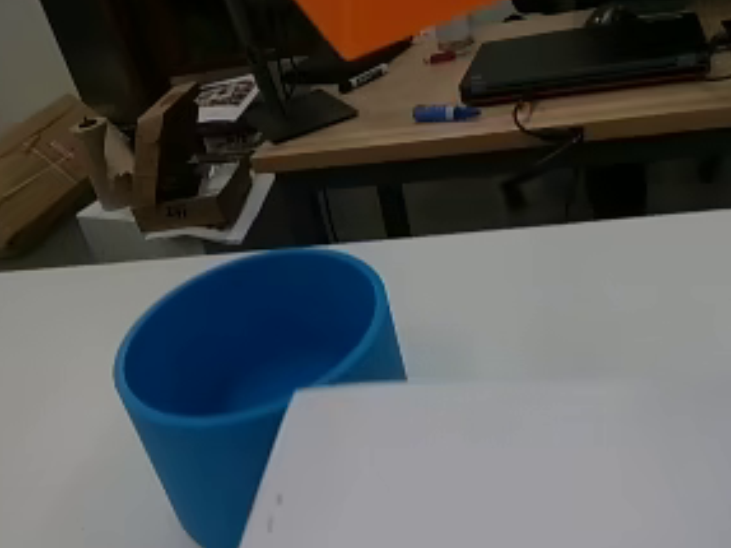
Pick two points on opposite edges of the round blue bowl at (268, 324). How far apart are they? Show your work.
Actual span ~ 16.9 cm
Edge pixels: (157, 467), (357, 260)
Span in pixels = sqrt((357 - 157)**2 + (467 - 260)**2) = 288 px
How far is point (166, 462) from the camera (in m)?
0.42
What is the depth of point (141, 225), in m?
1.61
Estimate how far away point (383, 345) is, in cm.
42.2
